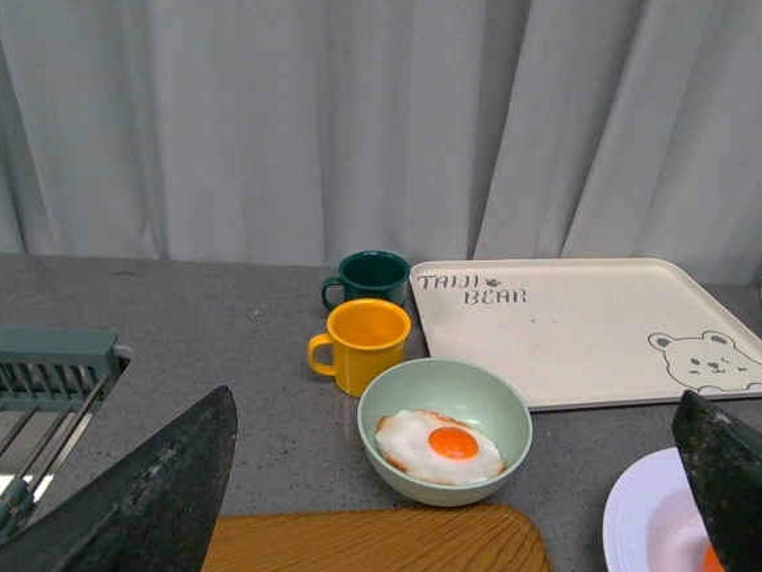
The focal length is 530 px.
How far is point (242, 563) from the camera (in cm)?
33.8
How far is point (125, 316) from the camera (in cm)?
59.0
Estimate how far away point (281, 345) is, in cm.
55.7
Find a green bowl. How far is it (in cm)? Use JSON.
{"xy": [453, 388], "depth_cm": 45.9}
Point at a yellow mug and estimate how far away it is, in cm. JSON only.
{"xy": [367, 334], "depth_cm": 51.2}
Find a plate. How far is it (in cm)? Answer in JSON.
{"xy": [656, 539], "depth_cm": 36.6}
